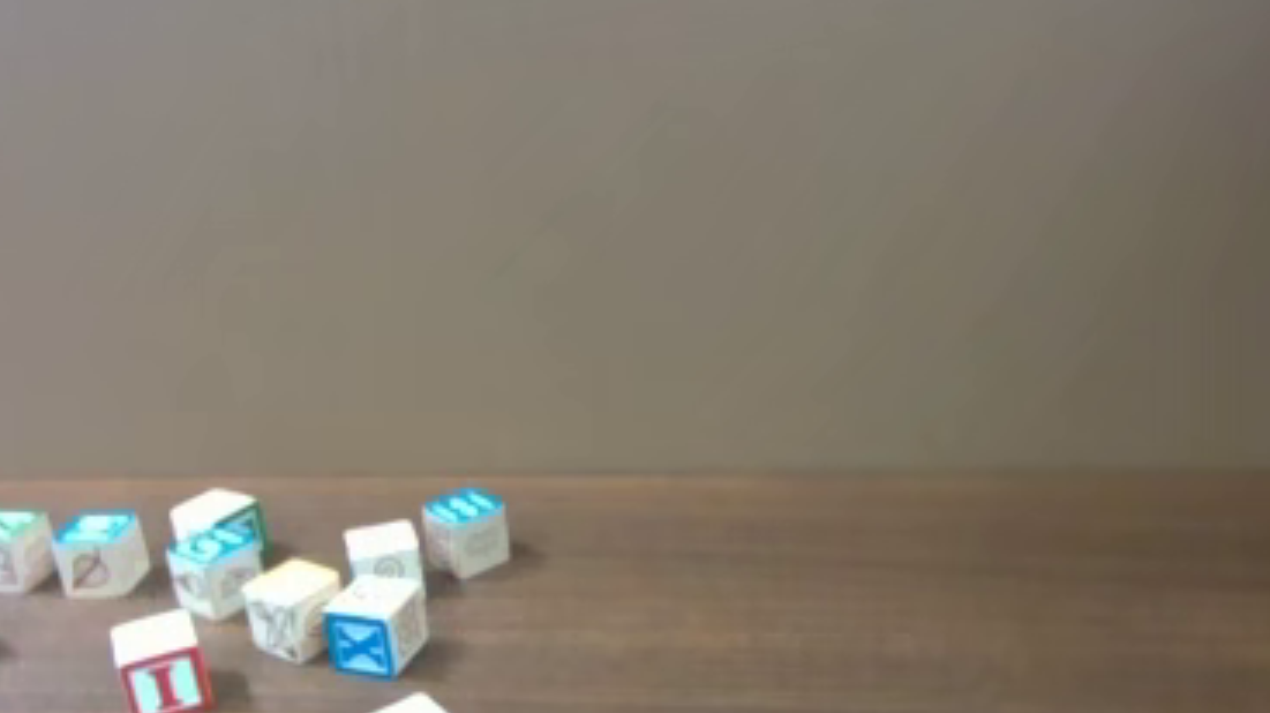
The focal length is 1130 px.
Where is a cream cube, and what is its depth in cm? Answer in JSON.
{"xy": [292, 590], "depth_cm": 47.2}
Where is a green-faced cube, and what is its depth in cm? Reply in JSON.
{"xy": [8, 562], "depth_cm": 53.3}
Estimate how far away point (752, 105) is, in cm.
56.4
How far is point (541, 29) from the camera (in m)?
0.553
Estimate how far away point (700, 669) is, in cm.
45.9
